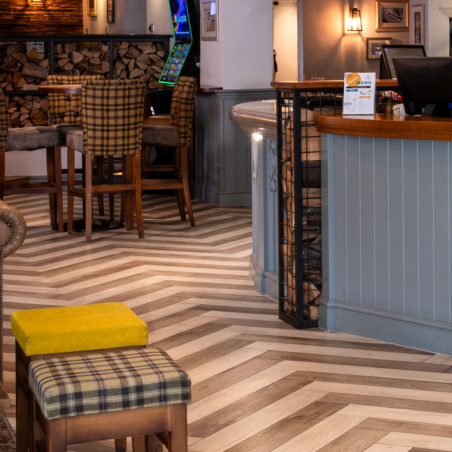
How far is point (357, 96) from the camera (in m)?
5.699
